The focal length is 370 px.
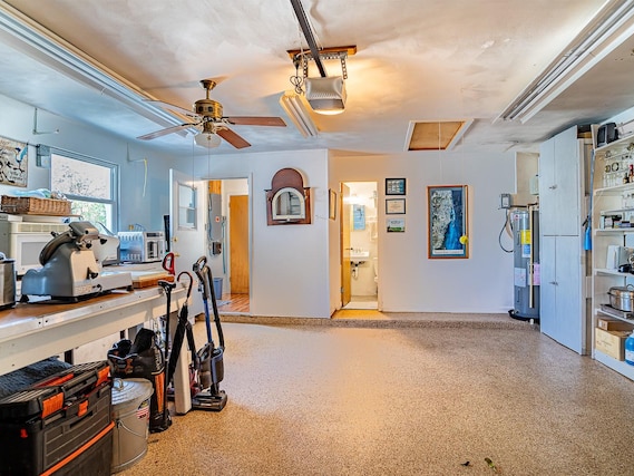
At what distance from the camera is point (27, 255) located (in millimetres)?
2950

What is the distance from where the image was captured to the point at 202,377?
2.62 meters

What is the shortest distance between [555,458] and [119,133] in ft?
16.6

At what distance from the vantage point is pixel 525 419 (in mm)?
2426

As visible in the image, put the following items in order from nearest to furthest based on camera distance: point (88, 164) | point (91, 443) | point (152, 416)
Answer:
point (91, 443)
point (152, 416)
point (88, 164)

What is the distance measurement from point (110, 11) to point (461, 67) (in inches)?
89.6

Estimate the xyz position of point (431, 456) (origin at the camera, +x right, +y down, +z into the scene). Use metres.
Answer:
(0.65, 1.23, 2.06)

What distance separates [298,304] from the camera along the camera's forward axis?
5279 mm

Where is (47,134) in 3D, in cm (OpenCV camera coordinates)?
(-267, -103, 376)

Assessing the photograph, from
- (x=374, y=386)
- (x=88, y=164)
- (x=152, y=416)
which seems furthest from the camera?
(x=88, y=164)

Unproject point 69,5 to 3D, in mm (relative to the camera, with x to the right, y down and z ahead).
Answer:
(-1335, -1260, 2045)

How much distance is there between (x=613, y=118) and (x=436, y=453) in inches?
143

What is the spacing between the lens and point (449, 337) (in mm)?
4441

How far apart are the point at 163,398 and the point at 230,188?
17.8 ft

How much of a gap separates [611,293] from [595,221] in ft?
2.34

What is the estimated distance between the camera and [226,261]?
23.9 ft

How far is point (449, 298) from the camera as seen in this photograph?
544cm

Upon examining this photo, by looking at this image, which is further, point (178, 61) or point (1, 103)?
point (1, 103)

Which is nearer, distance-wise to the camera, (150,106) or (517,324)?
(150,106)

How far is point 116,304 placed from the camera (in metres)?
1.86

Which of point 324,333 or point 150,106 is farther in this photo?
point 324,333

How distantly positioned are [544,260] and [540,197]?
77 cm

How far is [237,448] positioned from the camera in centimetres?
219
